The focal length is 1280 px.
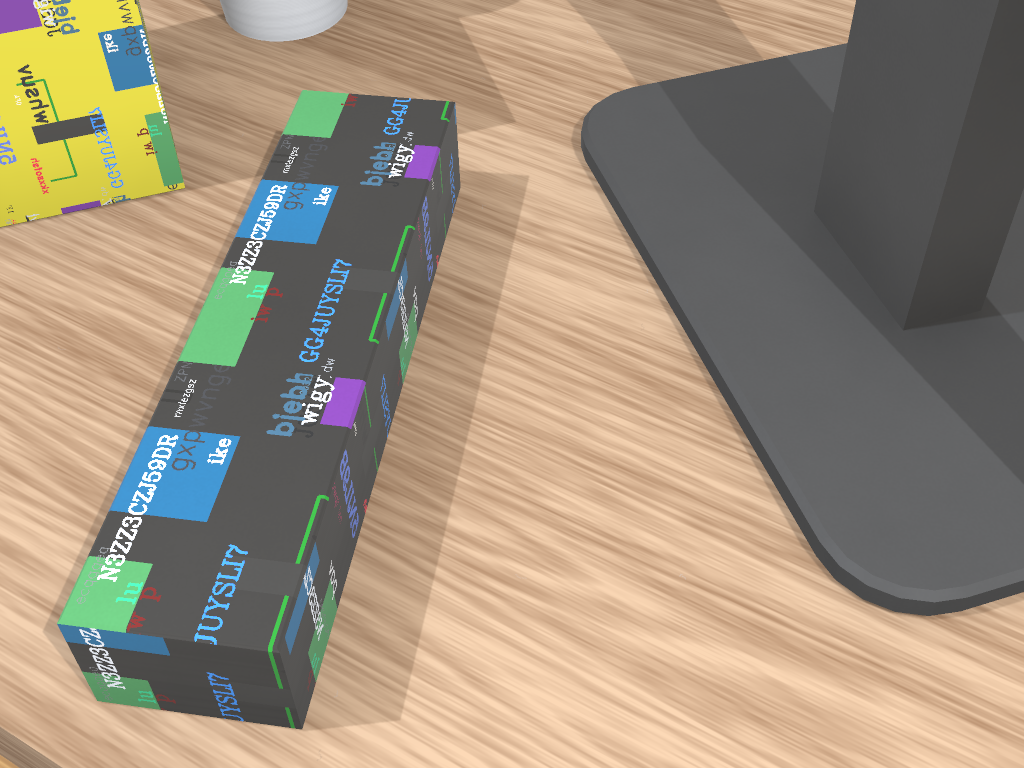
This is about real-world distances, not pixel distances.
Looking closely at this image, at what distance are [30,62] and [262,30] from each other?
0.398 feet

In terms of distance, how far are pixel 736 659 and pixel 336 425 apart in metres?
0.110

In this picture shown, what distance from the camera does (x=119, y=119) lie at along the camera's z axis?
1.313 ft

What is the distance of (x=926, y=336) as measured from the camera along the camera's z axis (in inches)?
14.17

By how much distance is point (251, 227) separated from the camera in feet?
1.177

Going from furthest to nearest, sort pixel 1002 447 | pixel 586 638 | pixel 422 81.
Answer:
pixel 422 81 → pixel 1002 447 → pixel 586 638

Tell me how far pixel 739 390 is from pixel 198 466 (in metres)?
0.145

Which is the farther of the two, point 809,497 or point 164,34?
point 164,34

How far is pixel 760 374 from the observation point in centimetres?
35.1

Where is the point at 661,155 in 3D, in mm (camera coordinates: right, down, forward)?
(49, -75, 418)

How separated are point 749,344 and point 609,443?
50 mm

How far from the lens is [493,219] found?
413 millimetres

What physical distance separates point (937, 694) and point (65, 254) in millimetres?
287

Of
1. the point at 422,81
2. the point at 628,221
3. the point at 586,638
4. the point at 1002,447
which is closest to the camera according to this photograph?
the point at 586,638

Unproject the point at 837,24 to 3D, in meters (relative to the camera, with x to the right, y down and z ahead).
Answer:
(0.124, -0.136, 0.486)

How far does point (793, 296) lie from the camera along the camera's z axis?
37.2cm

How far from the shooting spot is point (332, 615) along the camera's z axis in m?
0.309

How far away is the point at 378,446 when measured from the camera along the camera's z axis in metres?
0.341

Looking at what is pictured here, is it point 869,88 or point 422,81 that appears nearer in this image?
point 869,88

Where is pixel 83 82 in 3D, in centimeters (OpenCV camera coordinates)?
(-13.0, -9.1, 38.8)

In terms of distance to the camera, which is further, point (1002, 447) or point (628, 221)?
point (628, 221)

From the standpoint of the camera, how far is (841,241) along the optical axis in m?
0.384

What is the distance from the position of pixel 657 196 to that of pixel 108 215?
17.8 cm
